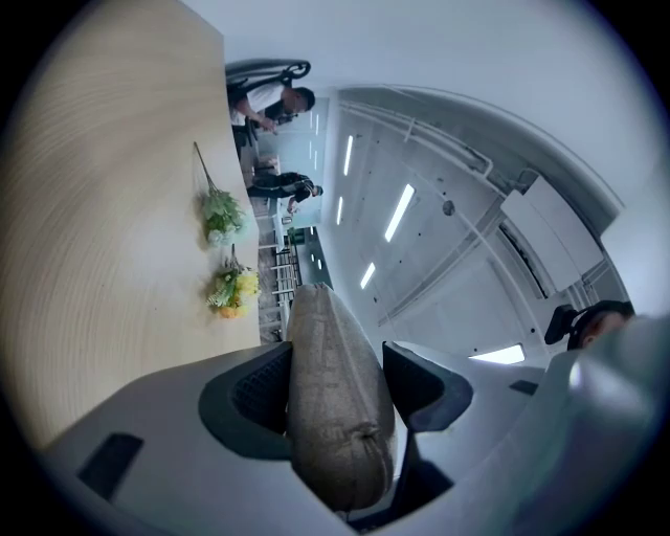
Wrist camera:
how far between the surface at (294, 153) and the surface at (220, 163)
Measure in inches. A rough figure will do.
Roughly 197 in.
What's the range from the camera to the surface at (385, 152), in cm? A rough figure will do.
That's 364 cm.
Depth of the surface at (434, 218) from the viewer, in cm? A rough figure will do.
The depth is 273 cm.
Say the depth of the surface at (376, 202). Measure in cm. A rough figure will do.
The surface at (376, 202) sits about 455 cm away.
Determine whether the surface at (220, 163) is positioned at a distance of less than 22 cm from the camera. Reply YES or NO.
NO
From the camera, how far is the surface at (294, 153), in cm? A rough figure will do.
420 cm.
